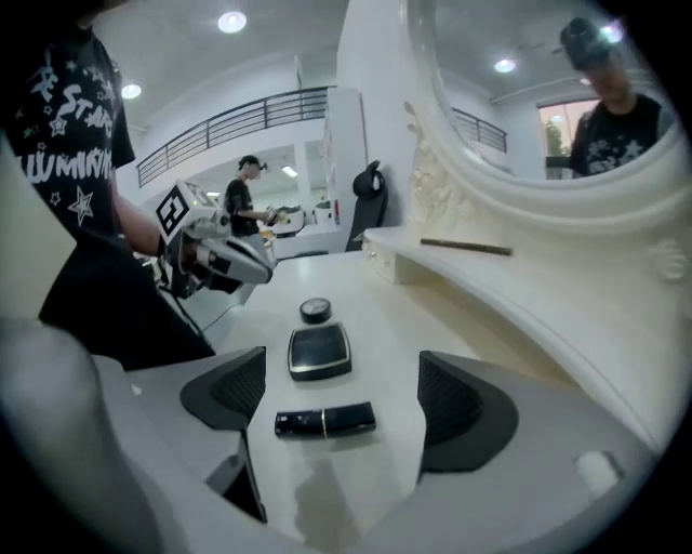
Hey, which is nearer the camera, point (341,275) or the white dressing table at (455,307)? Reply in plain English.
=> Of point (341,275) and the white dressing table at (455,307), the one in front from the camera's view is the white dressing table at (455,307).
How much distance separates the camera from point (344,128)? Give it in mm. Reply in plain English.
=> The range from the camera to point (344,128) is 1015 mm.
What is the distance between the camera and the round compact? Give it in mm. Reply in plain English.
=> From where the picture was taken, the round compact is about 235 mm away.
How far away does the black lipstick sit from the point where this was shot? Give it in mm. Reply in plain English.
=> The camera sees the black lipstick at a depth of 92 mm.
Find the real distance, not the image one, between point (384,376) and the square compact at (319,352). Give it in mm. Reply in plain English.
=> From point (384,376) to the square compact at (319,352) it is 70 mm.
